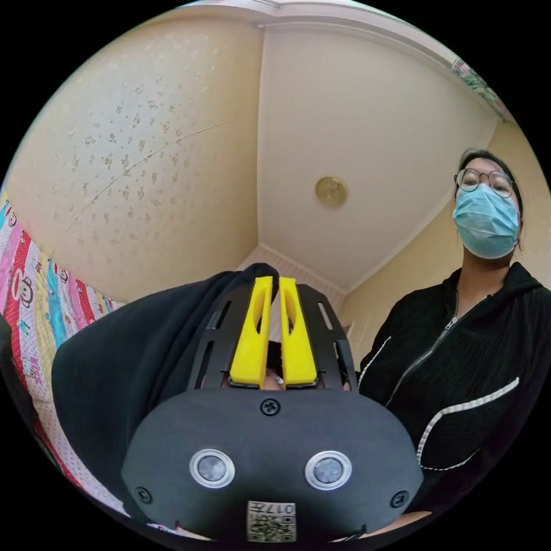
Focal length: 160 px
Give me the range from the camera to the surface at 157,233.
Approx. 146.5 cm
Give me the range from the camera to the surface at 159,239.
Approx. 152.5 cm
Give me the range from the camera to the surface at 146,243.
Approx. 139.9 cm
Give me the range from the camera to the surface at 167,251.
Approx. 173.2 cm
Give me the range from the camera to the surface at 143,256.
Approx. 144.0 cm
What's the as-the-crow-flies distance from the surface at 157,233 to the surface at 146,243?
Approx. 17.0 cm
